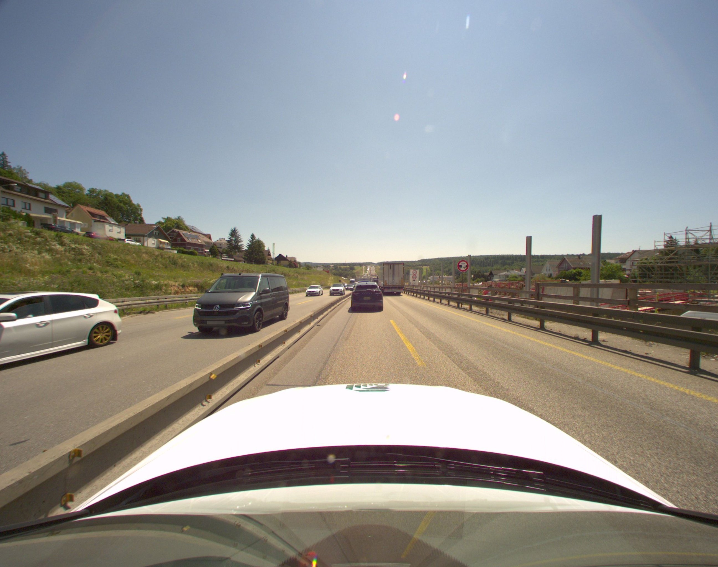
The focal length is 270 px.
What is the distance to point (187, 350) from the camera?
248 inches

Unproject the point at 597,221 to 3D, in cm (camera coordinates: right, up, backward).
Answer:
(1029, 265, -1185)

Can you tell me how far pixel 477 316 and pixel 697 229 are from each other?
137 feet

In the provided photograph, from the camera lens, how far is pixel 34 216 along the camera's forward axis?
4905 centimetres

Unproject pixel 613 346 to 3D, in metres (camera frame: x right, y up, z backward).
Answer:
(5.74, -1.47, -6.19)

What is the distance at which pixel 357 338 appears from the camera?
7.40m

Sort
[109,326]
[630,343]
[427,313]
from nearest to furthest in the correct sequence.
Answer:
[630,343], [109,326], [427,313]

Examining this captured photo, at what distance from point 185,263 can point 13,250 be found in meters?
33.6

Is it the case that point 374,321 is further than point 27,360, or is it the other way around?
point 374,321

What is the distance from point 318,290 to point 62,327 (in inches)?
1182

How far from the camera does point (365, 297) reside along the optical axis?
46.2 ft

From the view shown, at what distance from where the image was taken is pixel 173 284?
87.1ft

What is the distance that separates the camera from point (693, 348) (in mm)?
4448

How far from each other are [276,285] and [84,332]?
552cm

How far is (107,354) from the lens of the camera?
19.8ft

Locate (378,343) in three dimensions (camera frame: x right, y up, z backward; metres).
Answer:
(0.37, -1.53, -6.79)

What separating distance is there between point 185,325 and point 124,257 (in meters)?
41.5

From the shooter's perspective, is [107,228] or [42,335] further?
[107,228]

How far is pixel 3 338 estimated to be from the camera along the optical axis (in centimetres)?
492

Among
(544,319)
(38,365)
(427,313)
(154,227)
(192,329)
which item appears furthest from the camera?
(154,227)

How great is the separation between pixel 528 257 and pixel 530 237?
122 centimetres

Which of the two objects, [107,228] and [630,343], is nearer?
[630,343]

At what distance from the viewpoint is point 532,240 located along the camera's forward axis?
55.2 feet
